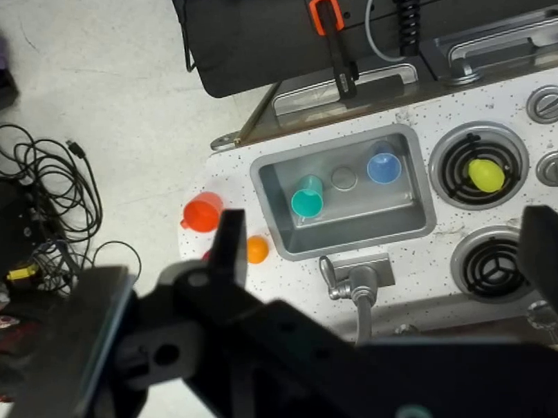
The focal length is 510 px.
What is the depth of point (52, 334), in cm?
9.5
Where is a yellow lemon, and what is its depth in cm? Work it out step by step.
Pixel: (485, 173)
Edge pixels: (468, 166), (503, 184)
Size in pixels = √((503 − 468)² + (184 − 166)²) = 39 px
Physical size ≈ 5.0 cm
Distance from the camera = focal length × physical size / size in pixels = 510 × 5.0 / 39 = 65.4 cm
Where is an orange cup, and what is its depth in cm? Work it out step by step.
Pixel: (203, 209)
Edge pixels: (197, 231), (207, 192)
Size in pixels = √((207 − 197)² + (231 − 192)²) = 40 px
Physical size ≈ 6.3 cm
Distance from the camera = focal length × physical size / size in pixels = 510 × 6.3 / 40 = 80.3 cm
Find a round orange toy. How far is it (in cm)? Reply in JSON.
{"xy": [258, 247], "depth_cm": 80.5}
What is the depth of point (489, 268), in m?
0.766
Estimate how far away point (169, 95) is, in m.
1.325
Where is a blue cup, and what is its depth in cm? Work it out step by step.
Pixel: (384, 164)
Edge pixels: (370, 158), (401, 169)
Size in pixels = √((401 − 370)² + (169 − 158)²) = 33 px
Physical size ≈ 4.9 cm
Distance from the camera = focal length × physical size / size in pixels = 510 × 4.9 / 33 = 75.7 cm
